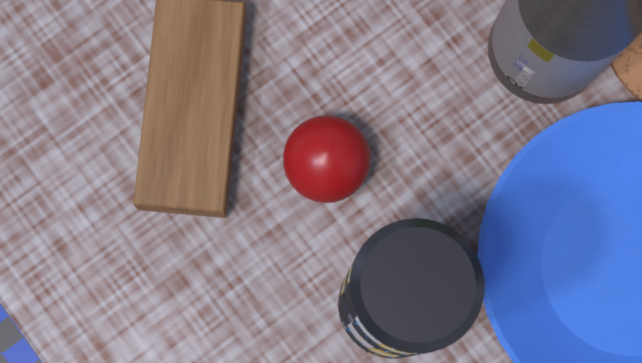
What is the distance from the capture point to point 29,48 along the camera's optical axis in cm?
62.7

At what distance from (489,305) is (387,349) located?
3.97 inches

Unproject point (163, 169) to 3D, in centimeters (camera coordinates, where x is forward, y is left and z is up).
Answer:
(59.5, 7.6, 0.6)

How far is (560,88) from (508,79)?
0.103ft

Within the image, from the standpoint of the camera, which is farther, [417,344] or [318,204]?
[318,204]

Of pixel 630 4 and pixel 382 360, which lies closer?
pixel 630 4

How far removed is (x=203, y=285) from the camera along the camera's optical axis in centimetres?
60.9

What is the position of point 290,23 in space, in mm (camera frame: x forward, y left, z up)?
(632, 16, 81)

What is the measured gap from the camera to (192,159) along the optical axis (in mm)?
596

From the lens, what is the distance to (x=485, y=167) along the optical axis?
0.622 metres

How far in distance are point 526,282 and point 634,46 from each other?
0.135m

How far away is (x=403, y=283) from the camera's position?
478mm

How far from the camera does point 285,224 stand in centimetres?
61.5

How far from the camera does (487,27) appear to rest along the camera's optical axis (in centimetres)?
63.4

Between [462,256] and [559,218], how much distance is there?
0.150 metres

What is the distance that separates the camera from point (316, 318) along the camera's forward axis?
0.608 meters

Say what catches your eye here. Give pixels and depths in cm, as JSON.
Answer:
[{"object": "ball", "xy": [326, 159], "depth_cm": 57.8}, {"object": "block", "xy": [191, 107], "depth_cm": 60.0}]

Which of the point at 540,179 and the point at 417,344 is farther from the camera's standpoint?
the point at 540,179
